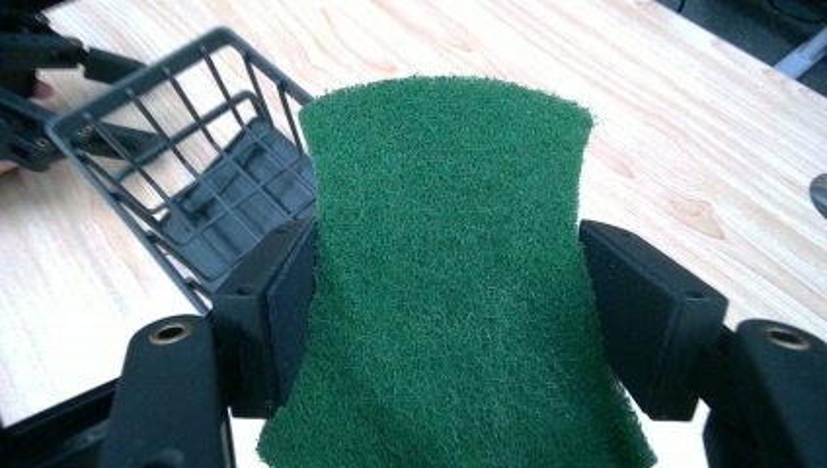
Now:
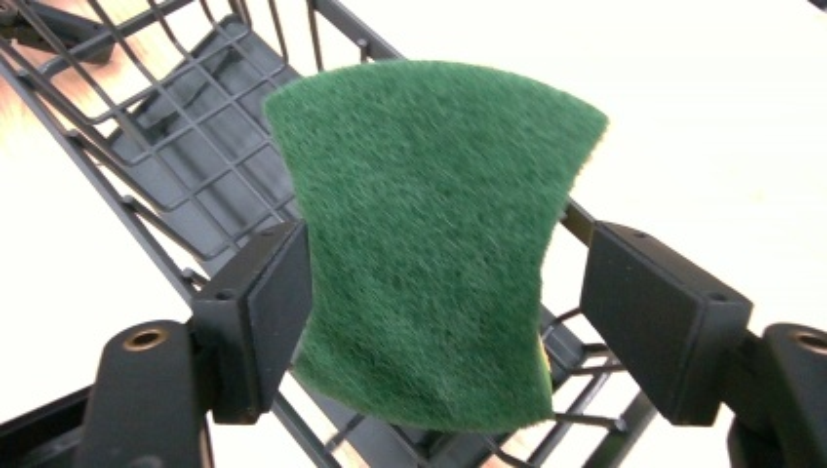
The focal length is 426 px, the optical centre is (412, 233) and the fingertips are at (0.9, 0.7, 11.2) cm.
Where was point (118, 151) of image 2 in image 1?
[170, 233]
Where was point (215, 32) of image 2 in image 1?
[244, 131]
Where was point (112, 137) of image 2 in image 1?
[163, 220]
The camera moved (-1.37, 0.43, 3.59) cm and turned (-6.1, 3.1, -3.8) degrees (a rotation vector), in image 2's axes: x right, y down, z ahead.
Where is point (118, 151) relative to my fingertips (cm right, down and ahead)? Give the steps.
Match in image 1: (170, 233)
Lens distortion: small, but the parallax is too slight for a reliable depth
Depth by eye ≈ 20.5 cm
Right of the camera ≈ -14.4 cm
Down from the camera ≈ -4.0 cm
Offset = (right, down, depth) − fingertips = (-14.4, -4.0, 20.5) − (0.9, 0.7, 11.2) = (-15.3, -4.7, 9.3) cm
Is that point where the fingertips would close? no
